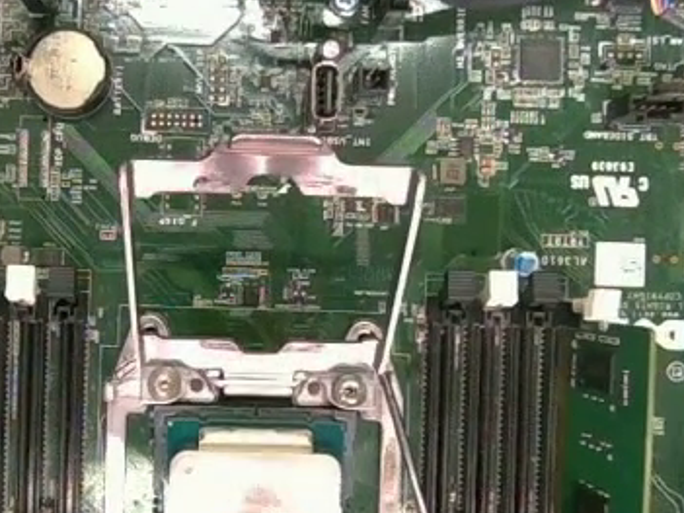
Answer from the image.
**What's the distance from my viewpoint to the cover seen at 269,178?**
199 millimetres

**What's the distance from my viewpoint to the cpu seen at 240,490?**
189 millimetres

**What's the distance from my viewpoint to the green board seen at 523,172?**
210 millimetres

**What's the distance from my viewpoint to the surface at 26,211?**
190 millimetres

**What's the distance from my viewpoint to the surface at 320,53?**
191 millimetres

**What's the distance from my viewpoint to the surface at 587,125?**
213 millimetres

